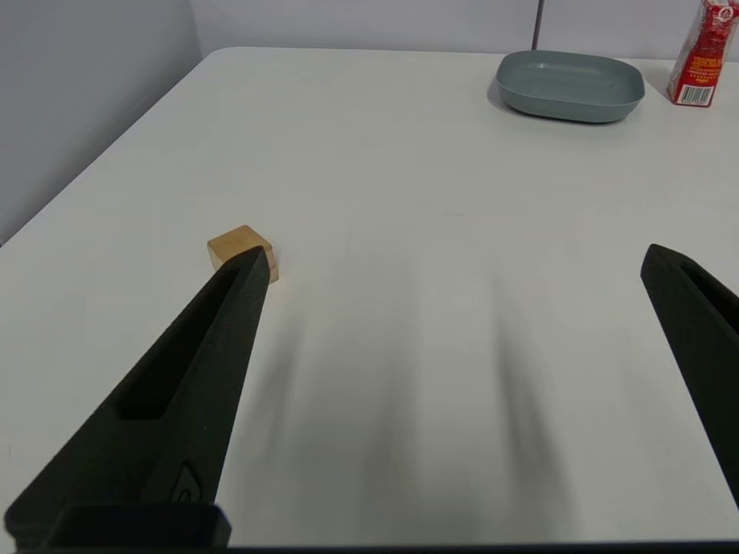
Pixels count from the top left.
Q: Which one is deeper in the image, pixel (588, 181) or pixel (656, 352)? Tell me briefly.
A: Pixel (588, 181) lies farther out.
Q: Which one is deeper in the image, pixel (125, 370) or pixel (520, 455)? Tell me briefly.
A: Pixel (125, 370) lies farther out.
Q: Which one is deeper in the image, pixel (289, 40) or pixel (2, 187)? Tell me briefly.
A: Pixel (289, 40) lies farther out.
